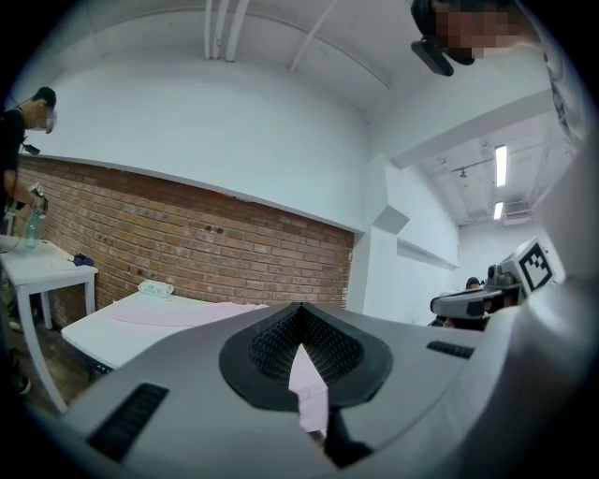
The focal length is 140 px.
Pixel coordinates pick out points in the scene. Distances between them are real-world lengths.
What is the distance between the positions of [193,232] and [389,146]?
1.794m

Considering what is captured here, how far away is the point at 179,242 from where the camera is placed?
0.683m

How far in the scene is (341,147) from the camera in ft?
3.746

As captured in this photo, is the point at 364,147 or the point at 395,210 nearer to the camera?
the point at 395,210

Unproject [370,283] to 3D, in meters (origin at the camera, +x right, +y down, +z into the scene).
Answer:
(0.557, 0.376, 1.014)

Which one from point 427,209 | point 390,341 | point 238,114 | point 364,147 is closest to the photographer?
point 390,341

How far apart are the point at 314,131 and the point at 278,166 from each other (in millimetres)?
532

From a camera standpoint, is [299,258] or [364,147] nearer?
[299,258]

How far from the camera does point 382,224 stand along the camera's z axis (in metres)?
1.119

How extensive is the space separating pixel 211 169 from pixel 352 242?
120.0 centimetres

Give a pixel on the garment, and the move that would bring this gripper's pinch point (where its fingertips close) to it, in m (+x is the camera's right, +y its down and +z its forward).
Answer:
(183,312), offset (-0.530, 0.299, 0.378)

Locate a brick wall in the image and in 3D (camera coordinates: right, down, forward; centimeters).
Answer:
(187, 239), at (-65.6, 2.2, 70.8)

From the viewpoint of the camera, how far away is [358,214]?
1.124 m

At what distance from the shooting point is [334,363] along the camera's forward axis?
6.1cm

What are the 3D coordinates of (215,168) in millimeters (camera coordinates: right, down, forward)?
(-471, -376, 690)

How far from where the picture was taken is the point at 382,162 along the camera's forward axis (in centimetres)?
107.8

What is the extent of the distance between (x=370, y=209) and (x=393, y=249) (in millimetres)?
465

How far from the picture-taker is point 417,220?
163.3 cm

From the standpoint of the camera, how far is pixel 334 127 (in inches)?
45.27
